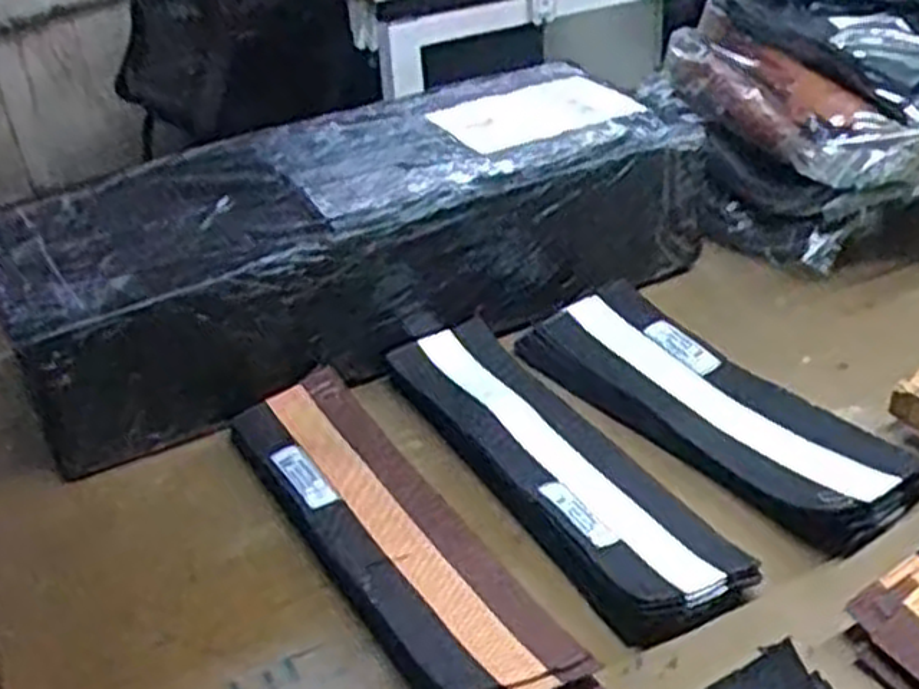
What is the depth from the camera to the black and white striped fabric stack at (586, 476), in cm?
63.9
